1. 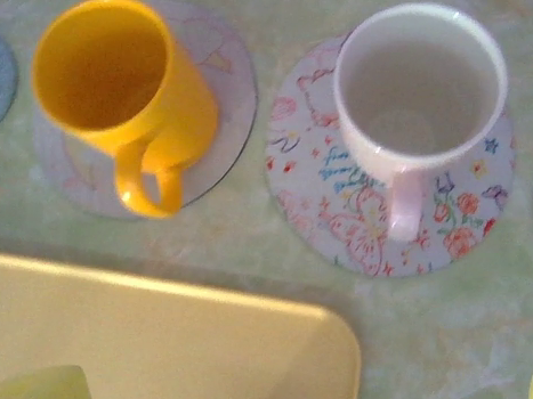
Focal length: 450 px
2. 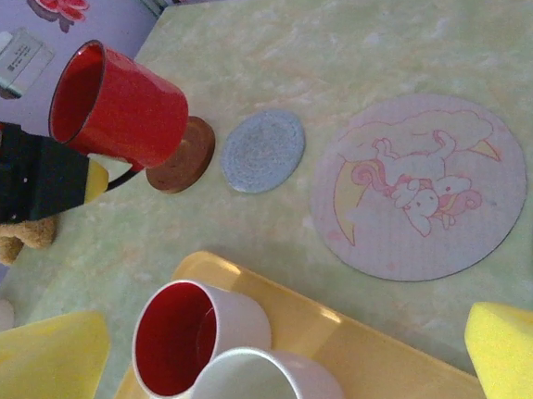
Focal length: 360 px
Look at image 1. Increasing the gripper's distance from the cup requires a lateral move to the left.
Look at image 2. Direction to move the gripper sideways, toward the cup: left.
